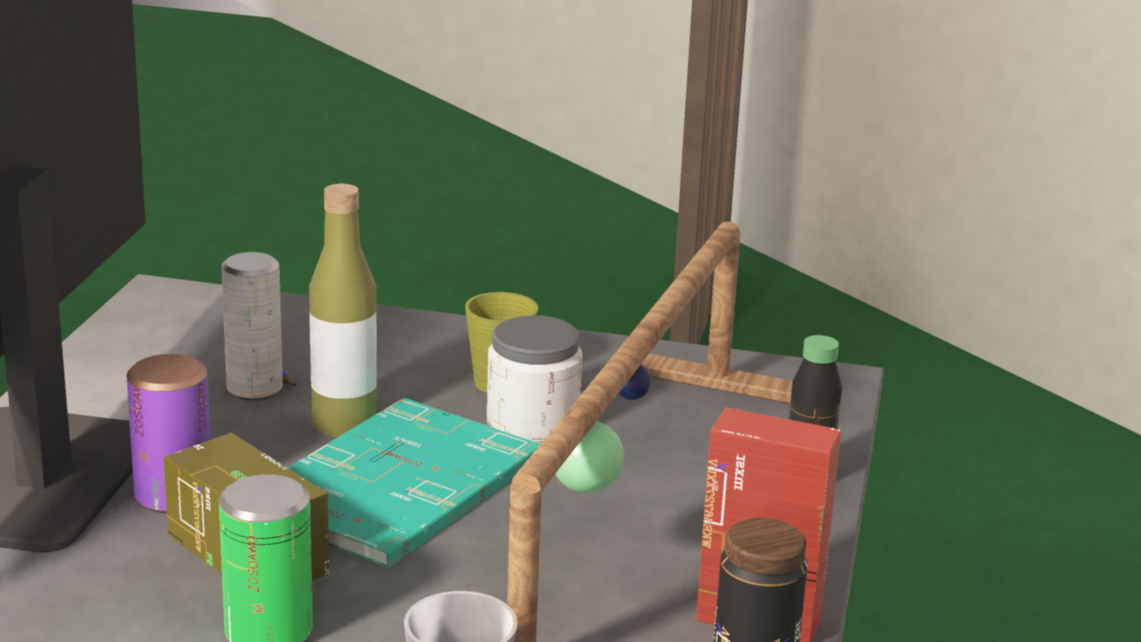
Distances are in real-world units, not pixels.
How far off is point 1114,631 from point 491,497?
1713 mm

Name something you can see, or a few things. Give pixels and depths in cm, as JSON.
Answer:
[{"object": "can", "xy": [252, 325], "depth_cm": 175.6}]

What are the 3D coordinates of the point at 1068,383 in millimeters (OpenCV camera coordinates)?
(997, 125, 3777)

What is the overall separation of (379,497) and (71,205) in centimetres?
37.8

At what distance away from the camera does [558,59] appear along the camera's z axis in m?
4.91

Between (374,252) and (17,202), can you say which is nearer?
(17,202)

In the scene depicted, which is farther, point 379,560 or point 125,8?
point 125,8

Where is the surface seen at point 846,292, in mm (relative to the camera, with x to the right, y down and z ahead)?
(619, -63, 4238)

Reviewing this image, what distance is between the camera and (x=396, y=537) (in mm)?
1549

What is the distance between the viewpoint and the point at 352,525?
156.3cm

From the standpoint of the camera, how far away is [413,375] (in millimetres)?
1854

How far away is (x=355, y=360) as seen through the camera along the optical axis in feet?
5.59

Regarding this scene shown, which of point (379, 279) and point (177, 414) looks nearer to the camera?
point (177, 414)

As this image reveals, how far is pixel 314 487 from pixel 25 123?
389 mm

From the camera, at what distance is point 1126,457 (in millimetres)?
3574

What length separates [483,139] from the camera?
5.10 meters

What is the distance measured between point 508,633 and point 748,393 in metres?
0.60

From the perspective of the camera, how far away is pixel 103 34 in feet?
5.54
